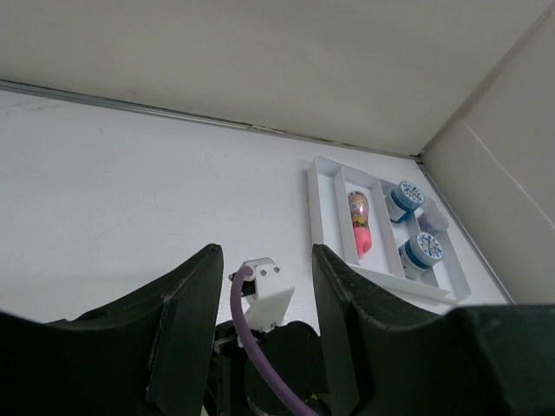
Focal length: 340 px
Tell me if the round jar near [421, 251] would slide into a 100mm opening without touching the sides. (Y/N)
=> Y.
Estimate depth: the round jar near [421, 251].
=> 60.6cm.
